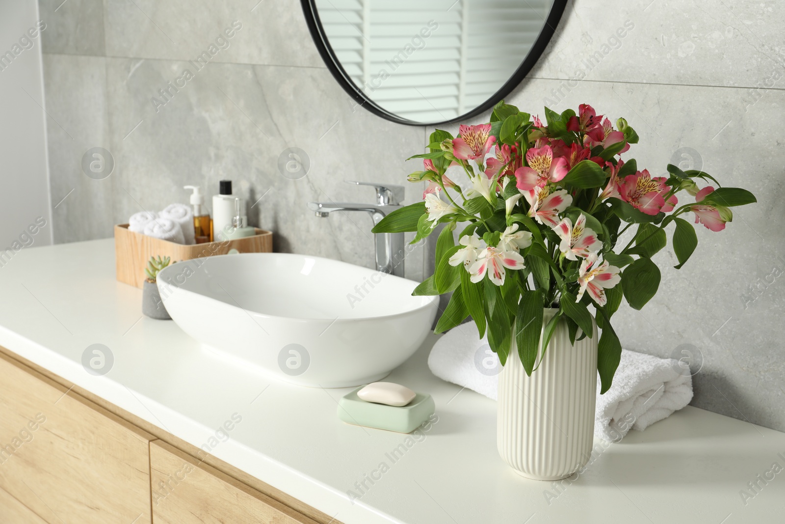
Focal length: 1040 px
How much further away from here is the wooden tray at pixel column 177, row 252 than the white ribbed vase at pixel column 548, row 408?
2.2 ft.

I want the one farther from the camera, the white bottle with black cap at pixel column 223, row 210 or the folded white towel at pixel column 614, row 409.
The white bottle with black cap.

which is nearer, the green soap dish at pixel column 385, row 412 or the surface at column 381, row 134
The green soap dish at pixel column 385, row 412.

